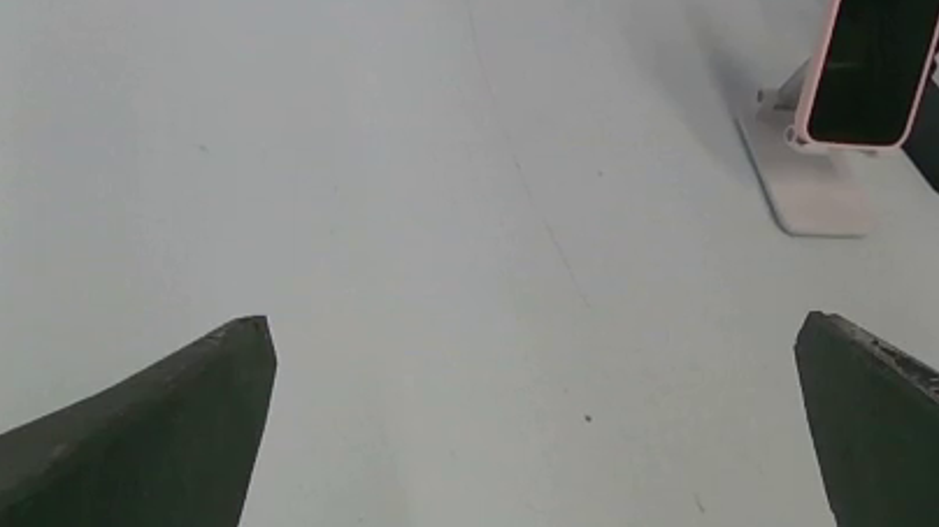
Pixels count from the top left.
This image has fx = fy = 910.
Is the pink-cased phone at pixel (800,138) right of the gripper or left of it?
Right.
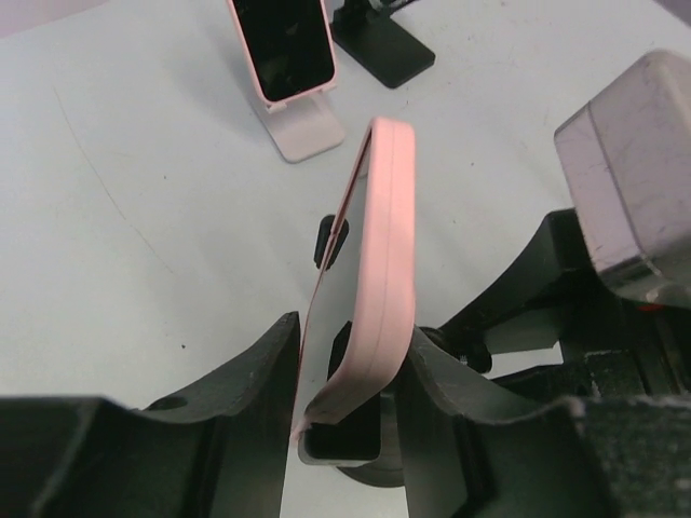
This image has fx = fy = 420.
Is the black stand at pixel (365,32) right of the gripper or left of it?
Right.
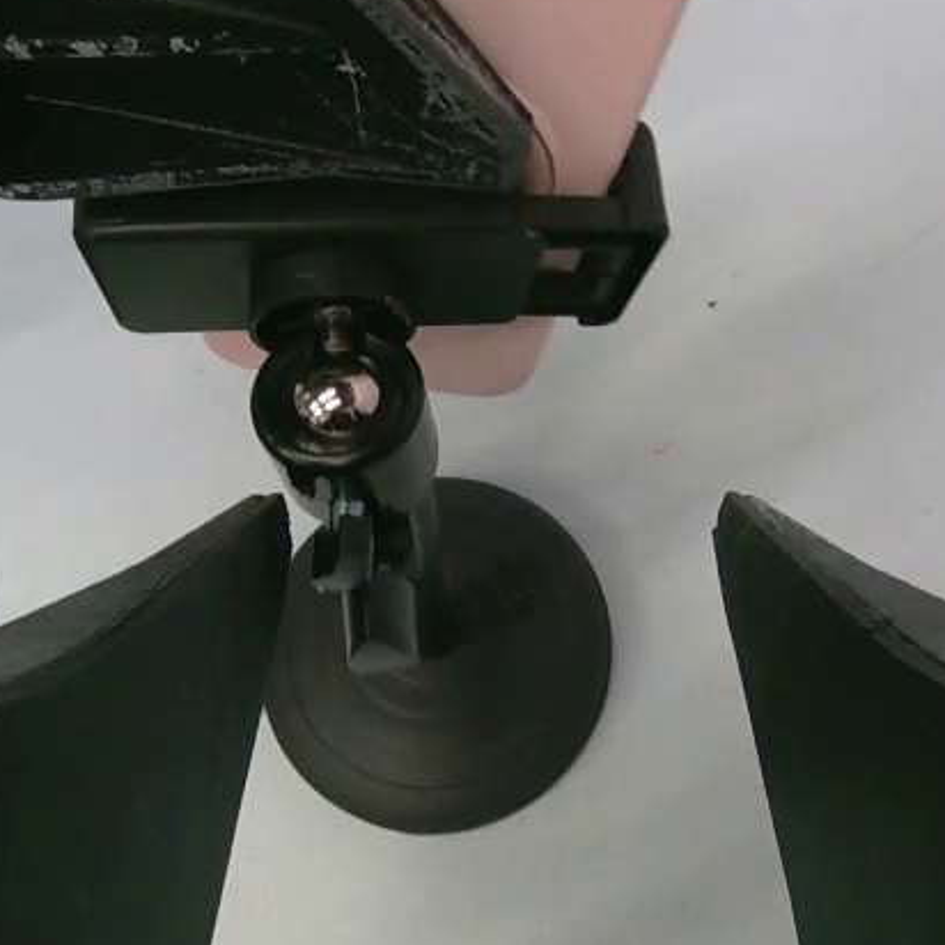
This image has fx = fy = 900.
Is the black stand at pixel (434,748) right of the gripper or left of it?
Left.
